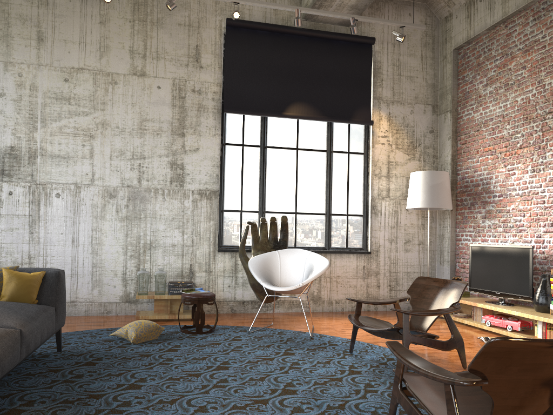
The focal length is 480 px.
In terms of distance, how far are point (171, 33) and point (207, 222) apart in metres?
2.88

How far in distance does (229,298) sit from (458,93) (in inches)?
197

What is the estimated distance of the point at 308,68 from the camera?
7.68 m

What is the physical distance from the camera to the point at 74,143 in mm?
6805

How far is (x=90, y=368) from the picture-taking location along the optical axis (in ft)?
13.6

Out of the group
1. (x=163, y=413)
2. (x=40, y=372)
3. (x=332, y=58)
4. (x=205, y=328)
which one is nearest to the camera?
(x=163, y=413)

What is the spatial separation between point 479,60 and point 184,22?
457 cm

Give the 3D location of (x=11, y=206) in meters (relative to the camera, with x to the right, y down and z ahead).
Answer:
(-3.65, -0.22, 6.59)

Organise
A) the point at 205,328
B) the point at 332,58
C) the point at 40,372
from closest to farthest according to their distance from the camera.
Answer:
the point at 40,372, the point at 205,328, the point at 332,58

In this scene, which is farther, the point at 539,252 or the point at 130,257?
the point at 130,257

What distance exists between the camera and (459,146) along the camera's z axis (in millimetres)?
7823

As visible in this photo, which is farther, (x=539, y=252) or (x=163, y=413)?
(x=539, y=252)

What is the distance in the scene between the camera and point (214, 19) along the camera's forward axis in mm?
7337

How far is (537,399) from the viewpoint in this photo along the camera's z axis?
2.24 metres

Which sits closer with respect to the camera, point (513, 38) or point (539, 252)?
point (539, 252)

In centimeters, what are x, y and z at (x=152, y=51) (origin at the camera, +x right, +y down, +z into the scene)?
(-184, -255, 710)

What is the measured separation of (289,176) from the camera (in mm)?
7688

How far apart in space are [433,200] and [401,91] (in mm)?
2118

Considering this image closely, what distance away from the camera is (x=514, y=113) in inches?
262

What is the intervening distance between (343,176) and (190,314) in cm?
333

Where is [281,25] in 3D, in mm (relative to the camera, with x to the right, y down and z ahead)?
(71, -3070, 7454)

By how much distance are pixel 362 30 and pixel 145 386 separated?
661 centimetres

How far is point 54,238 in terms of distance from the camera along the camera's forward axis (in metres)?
6.71
